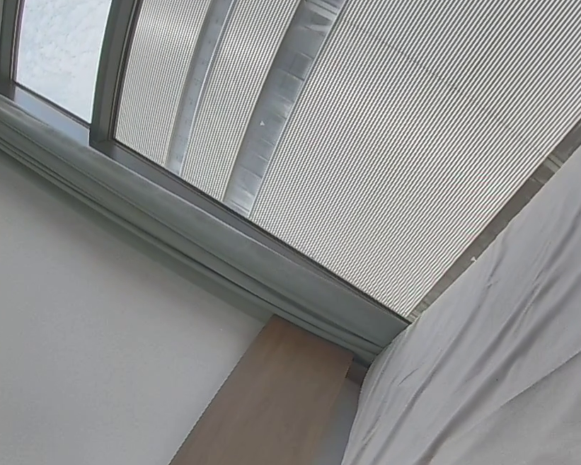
Please tell me the depth of point [125, 342] as seen from the camera. No need to be exact.
1.3 metres
Please tell me the depth of point [268, 158] as seen from the camera. No need to be exact.
1.5 metres
Please tell me the depth of point [325, 97] as seen from the camera. No need to be exact.
1.3 metres
Please tell me the depth of point [573, 104] as seen from the camera. No need to be exact.
0.9 metres
Please tell me the depth of point [128, 333] as seen from the camera. No need to be exact.
1.4 metres
Please tell me the depth of point [386, 441] as seen from the camera. No need to be exact.
0.8 metres
